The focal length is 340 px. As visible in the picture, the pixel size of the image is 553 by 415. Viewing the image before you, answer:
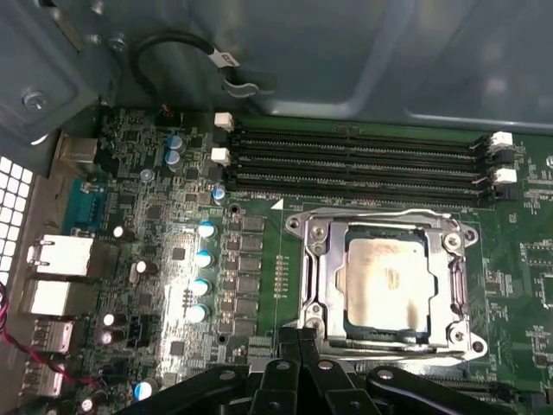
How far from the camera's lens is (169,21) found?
137 mm

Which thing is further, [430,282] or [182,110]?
[182,110]

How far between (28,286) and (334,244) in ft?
0.46

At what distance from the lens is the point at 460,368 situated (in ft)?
0.54

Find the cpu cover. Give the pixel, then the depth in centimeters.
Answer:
(321, 259), 17.2 centimeters

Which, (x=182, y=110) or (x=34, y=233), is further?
(x=182, y=110)

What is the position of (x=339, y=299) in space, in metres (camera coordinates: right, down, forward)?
(0.031, 0.043, 0.167)

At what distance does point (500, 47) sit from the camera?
0.14 meters

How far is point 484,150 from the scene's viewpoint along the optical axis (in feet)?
0.60

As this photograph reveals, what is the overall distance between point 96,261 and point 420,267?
0.507ft

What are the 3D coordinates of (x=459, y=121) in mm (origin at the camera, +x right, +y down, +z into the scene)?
(104, -51, 192)

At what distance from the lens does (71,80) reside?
0.13 metres

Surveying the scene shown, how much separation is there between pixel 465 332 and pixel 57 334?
7.51 inches

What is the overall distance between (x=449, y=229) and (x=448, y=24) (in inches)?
3.86

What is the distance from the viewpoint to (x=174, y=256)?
17.6 centimetres

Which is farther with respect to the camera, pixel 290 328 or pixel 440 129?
pixel 440 129

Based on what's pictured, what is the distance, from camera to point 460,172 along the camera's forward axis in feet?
0.62

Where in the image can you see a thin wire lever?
[388, 213]

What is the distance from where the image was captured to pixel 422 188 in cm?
18.6
